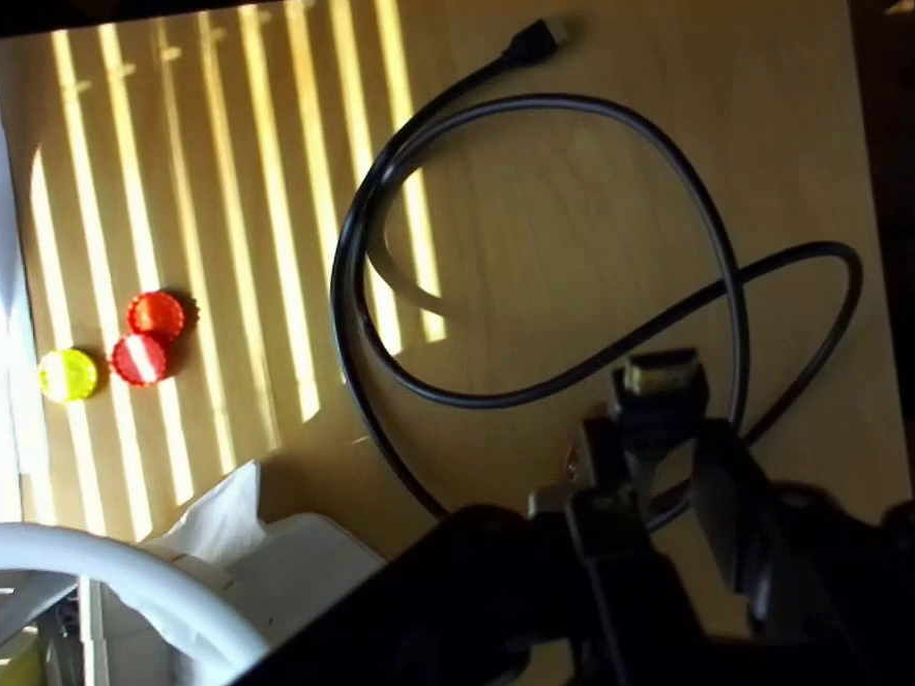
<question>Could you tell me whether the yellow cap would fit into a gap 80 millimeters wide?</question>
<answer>yes</answer>
